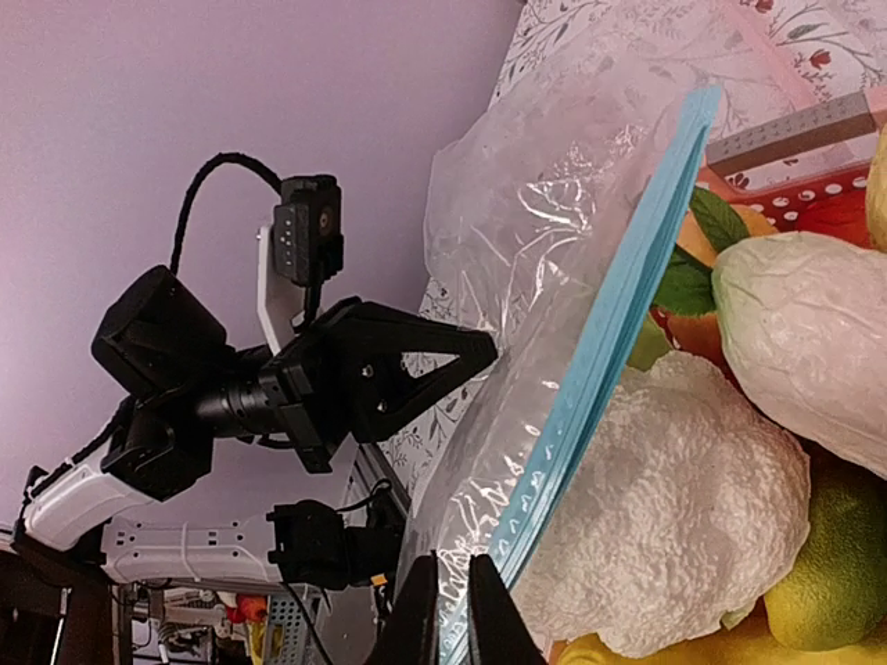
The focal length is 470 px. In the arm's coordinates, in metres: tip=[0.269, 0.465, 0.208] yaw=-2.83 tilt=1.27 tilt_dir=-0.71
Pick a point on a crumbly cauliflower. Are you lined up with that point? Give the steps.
Crumbly cauliflower: pixel (679, 520)
Going straight down, the gripper lands at: (628, 558)
Offset right in the picture ≈ 0.015 m
Offset up in the picture ≈ 0.009 m
Picture right, in the arm's axes = (cos(yaw), sin(yaw)) = (cos(-2.83), sin(-2.83)) = (-0.952, -0.307)
Picture up, in the arm's axes = (-sin(yaw), cos(yaw)) = (0.307, -0.952)
Move = offset right × picture right + offset up × picture up = 0.015 × (-0.952, -0.307) + 0.009 × (0.307, -0.952) = (-0.012, -0.013) m
Target = tip + move = (0.269, 0.465) + (-0.012, -0.013) = (0.257, 0.452) m
Distance to move = √((-0.012)² + (-0.013)²) = 0.018 m
Lined up (within 0.02 m)? 0.018 < 0.02, so yes
